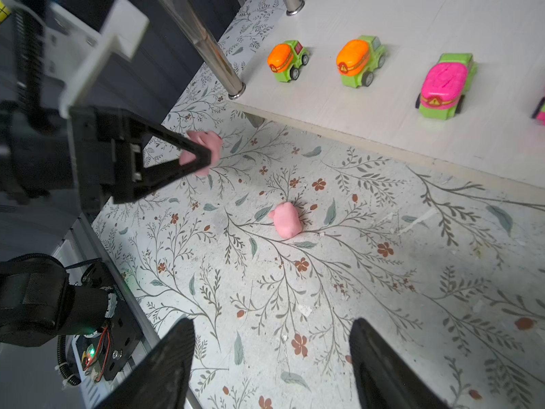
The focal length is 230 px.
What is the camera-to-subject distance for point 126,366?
0.322 m

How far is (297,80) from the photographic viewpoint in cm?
28.7

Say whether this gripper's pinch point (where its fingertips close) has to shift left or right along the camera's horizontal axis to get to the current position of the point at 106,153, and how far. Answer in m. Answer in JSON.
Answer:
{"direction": "left", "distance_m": 0.113}

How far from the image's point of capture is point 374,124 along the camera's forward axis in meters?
0.214

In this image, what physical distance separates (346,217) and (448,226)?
0.304 ft

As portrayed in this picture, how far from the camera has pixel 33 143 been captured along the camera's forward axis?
15.0 cm

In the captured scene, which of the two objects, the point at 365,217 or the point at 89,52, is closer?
the point at 89,52

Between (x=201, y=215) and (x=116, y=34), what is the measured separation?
24.5 cm

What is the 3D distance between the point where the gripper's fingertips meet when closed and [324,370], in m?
0.160

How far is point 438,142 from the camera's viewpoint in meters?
0.181

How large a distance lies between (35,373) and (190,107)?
0.548 metres

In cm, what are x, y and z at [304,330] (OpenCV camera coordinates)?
(3.2, 11.9, 23.5)

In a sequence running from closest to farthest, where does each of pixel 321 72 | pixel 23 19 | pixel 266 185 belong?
pixel 23 19 < pixel 321 72 < pixel 266 185

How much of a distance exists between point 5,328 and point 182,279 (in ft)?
0.609

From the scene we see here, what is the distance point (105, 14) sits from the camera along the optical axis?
0.508 feet

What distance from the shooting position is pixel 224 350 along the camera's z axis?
266 millimetres

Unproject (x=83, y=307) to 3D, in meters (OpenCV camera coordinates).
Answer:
(-0.271, 0.139, 0.331)

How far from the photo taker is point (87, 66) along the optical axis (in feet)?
0.519

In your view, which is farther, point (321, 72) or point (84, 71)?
point (321, 72)

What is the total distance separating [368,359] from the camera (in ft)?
0.256

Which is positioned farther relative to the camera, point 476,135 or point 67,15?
point 476,135

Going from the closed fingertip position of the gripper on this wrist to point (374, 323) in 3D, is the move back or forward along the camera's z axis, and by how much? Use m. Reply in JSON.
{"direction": "forward", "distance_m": 0.115}

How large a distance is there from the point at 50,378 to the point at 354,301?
0.507 metres

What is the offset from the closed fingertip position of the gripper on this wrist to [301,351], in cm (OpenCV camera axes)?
(2.9, 8.7, 13.4)

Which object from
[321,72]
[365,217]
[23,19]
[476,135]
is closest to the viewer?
[23,19]

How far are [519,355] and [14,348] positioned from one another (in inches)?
30.72

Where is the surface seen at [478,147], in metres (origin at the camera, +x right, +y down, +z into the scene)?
(0.151, -0.039, 0.167)
